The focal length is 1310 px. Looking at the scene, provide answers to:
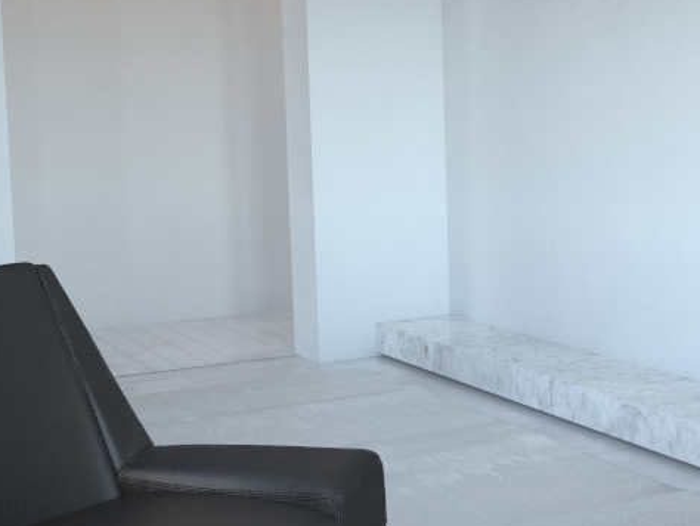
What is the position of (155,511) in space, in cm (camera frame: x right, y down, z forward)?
(-36, 47, 256)

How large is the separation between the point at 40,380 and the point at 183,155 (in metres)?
4.62

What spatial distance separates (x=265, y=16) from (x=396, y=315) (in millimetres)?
2172

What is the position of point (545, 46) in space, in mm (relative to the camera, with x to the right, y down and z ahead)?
(784, -871, 5193)

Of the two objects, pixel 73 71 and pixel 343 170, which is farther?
pixel 73 71

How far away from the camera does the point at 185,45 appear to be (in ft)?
23.5

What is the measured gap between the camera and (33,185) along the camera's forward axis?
273 inches

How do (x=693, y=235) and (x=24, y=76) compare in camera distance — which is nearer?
(x=693, y=235)

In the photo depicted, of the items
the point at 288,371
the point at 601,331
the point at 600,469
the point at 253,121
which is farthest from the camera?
the point at 253,121

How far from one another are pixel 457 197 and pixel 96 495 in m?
3.51

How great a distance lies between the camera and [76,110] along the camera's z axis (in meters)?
6.99

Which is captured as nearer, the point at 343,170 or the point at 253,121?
the point at 343,170

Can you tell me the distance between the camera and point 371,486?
2.56m

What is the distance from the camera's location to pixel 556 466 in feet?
13.2

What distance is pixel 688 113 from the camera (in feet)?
14.4

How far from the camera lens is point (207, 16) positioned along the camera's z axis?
7.21 m

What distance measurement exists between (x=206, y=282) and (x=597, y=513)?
4.13 m

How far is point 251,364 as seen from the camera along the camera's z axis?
19.6ft

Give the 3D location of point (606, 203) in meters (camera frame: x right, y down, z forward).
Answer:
(0.97, -0.23, 4.89)

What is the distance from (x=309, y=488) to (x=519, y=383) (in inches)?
94.4

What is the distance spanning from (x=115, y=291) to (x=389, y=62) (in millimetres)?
2156

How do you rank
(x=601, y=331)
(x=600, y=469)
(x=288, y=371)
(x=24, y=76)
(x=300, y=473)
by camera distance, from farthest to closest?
(x=24, y=76)
(x=288, y=371)
(x=601, y=331)
(x=600, y=469)
(x=300, y=473)

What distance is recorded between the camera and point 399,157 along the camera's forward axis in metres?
5.98
